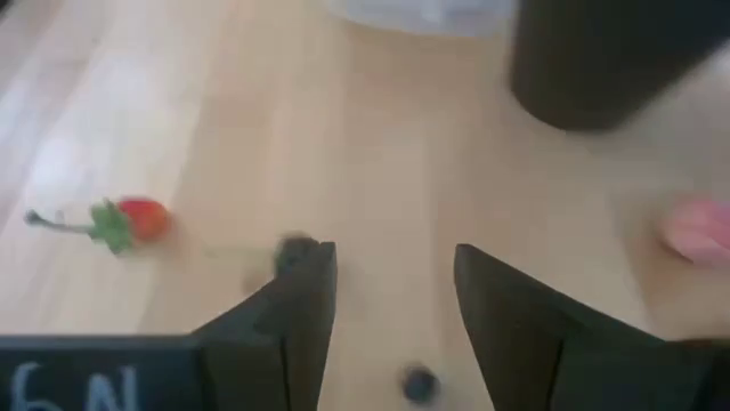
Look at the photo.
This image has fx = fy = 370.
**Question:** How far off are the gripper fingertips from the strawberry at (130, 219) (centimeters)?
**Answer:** 16.2

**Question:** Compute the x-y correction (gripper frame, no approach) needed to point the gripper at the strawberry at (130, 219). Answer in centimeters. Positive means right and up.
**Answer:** -13.7, -2.0

